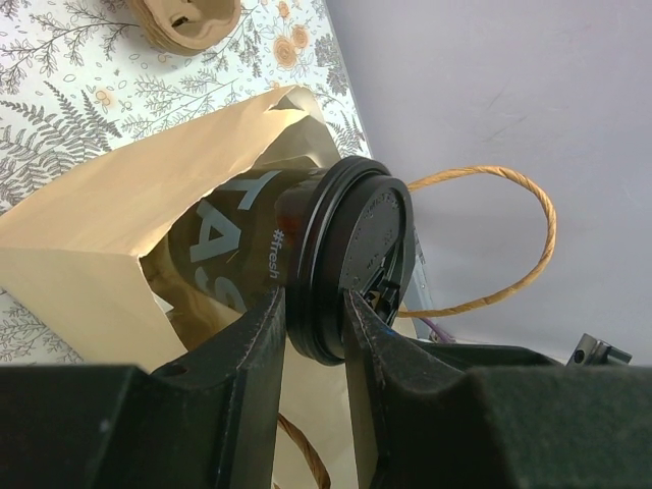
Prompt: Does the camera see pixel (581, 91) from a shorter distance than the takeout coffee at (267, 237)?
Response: no

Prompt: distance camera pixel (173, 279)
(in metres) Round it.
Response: 0.38m

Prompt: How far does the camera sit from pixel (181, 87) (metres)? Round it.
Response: 0.42m

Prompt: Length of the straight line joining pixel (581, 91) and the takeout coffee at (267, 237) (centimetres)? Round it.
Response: 52cm

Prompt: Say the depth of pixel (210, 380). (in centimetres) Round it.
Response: 6cm

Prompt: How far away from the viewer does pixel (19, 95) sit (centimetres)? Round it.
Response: 32cm

